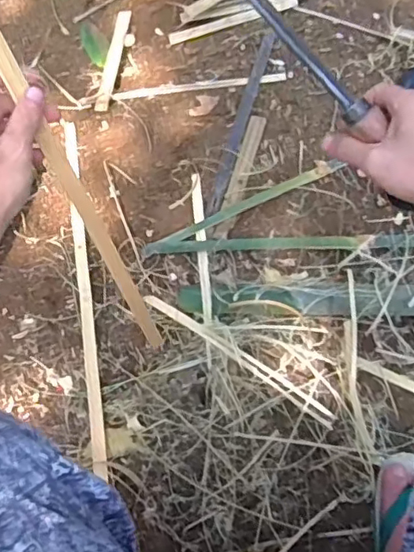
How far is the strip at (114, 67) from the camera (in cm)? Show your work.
Edge pixels: (125, 10), (100, 112)
Actual size ~ 20.3 cm
Size in the image = sqrt((125 - 100)**2 + (112 - 10)**2) = 105 px
Focal length ~ 580 px
Distance from the camera = focal length * actual size / size in the image = 580 * 20.3 / 105 = 112.1 cm
